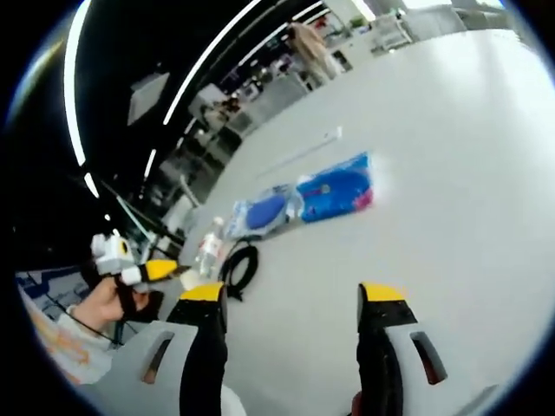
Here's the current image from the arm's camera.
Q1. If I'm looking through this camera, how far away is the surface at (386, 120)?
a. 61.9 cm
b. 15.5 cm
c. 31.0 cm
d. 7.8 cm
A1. c

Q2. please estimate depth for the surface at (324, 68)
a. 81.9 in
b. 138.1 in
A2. a

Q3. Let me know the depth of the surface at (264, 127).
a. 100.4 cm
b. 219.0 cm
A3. a

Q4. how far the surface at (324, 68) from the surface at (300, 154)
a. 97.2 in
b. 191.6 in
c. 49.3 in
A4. a

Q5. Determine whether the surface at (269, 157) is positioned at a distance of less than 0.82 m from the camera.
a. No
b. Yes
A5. b

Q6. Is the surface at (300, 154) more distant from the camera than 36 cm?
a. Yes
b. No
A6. a

